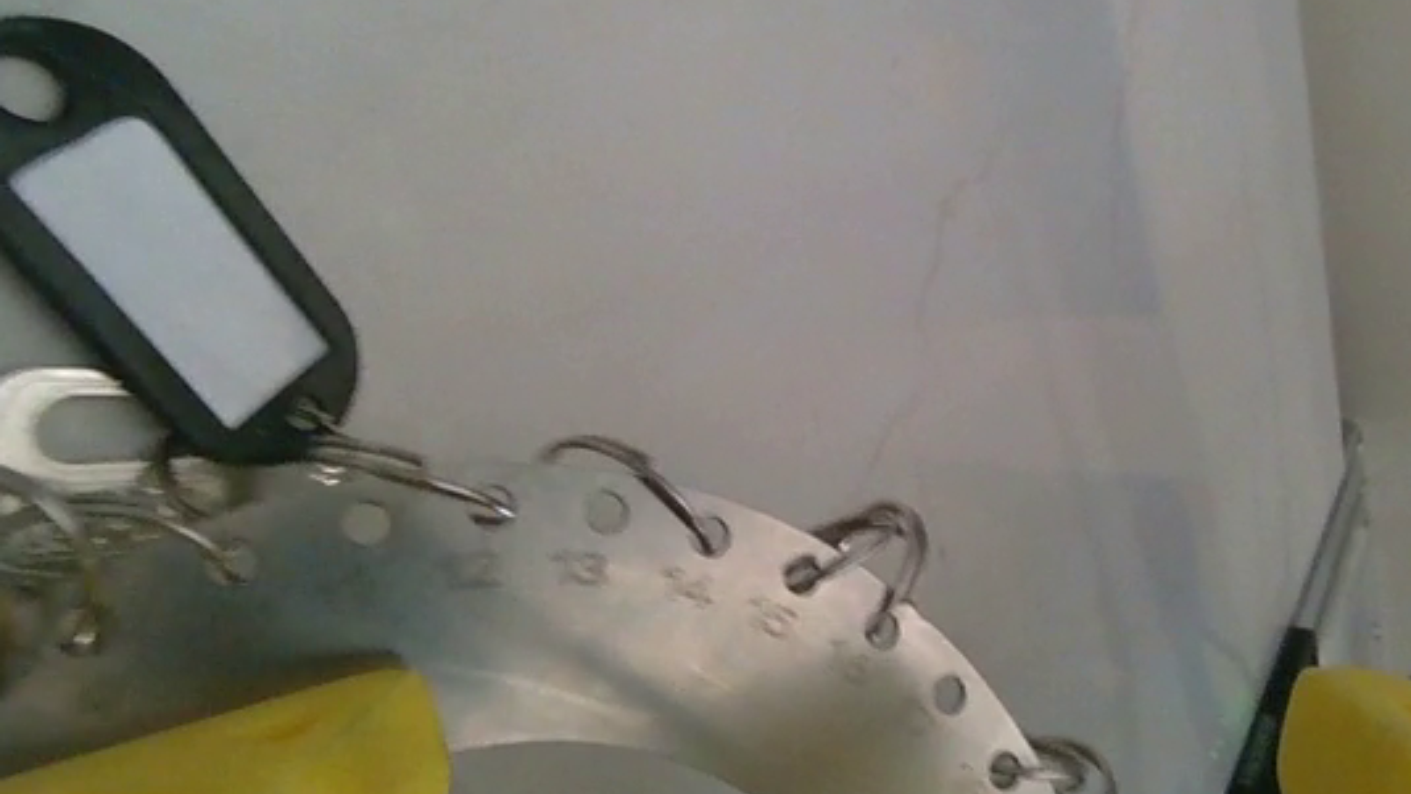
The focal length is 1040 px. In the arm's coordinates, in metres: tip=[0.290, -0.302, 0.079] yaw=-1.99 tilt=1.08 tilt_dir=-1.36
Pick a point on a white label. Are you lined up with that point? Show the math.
White label: at (164, 267)
Going straight down, the gripper lands at: (612, 679)
Offset right in the picture ≈ -0.034 m
Offset up in the picture ≈ 0.043 m
Picture right, in the arm's axes = (cos(yaw), sin(yaw)) = (cos(-1.99), sin(-1.99)) = (-0.407, -0.913)
Picture up, in the arm's axes = (-sin(yaw), cos(yaw)) = (0.913, -0.407)
Move = offset right · picture right + offset up · picture up = -0.034 · (-0.407, -0.913) + 0.043 · (0.913, -0.407) = (0.053, 0.014) m
Goal = tip + move = (0.290, -0.302) + (0.053, 0.014) = (0.343, -0.288) m
Length of the move = √(0.053² + 0.014²) = 0.055 m
Lined up (within 0.02 m)? 0.055 ≥ 0.02, so no
